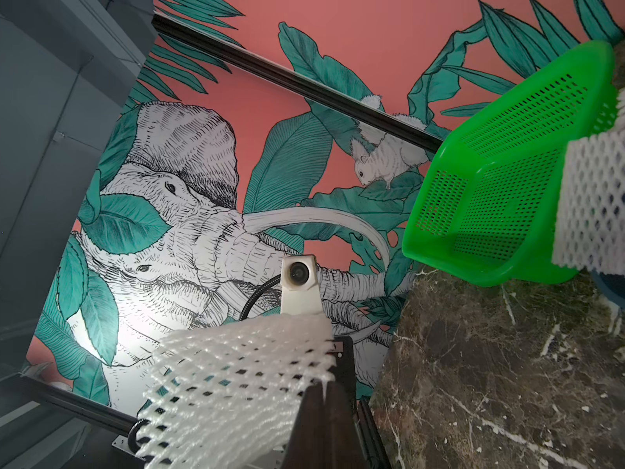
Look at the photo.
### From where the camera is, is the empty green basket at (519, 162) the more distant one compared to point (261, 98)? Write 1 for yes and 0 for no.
0

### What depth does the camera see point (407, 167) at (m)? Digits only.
0.772

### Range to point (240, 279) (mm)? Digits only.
749

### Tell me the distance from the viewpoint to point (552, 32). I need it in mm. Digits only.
393

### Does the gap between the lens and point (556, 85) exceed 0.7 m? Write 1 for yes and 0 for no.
0

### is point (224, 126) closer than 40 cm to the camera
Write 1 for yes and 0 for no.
0

